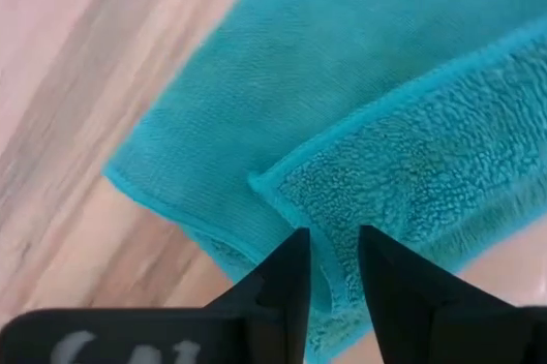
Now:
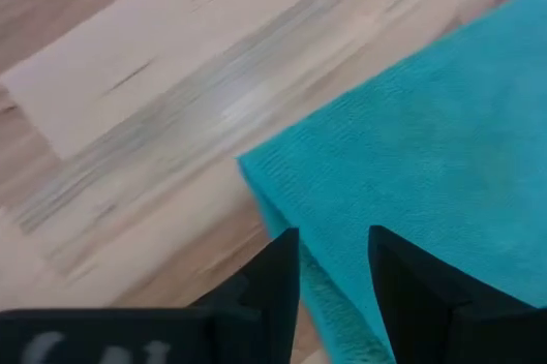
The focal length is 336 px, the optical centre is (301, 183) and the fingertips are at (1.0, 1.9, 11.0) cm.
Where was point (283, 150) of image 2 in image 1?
[139, 145]
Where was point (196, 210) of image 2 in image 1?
[104, 226]
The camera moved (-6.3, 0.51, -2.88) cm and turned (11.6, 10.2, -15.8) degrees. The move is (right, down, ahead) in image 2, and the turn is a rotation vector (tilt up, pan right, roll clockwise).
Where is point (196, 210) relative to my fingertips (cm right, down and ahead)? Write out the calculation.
Match in image 1: (104, 226)
Lens distortion: small
Corrected for the turn = (104, 226) rotated by (-11.6, -10.2, 15.8) degrees = (-11, 233)
Disparity in x = -11 − 196 = -207 px
Pixels from centre = -11 − 301 = -312 px
Depth = (focal length × move right − pixels from centre × move ahead) ÷ disparity = (336 × (-6.3) − (-312) × (-2.88)) ÷ (-207) = (-2116.8 − 898.56) ÷ (-207) = -3015.36 ÷ (-207) = 14.6 cm
Right of the camera = (x − centre x) × depth ÷ focal length = (196 − 301) × 14.6 ÷ 336 = -4.6 cm
Down from the camera = (y − centre y) × depth ÷ focal length = (210 − 183) × 14.6 ÷ 336 = 1.2 cm
From the fingertips = (right, down, depth) − fingertips = (-4.6, 1.2, 14.6) − (1.0, 1.9, 11.0) = (-5.6, -0.7, 3.6) cm
Between the fingers? no
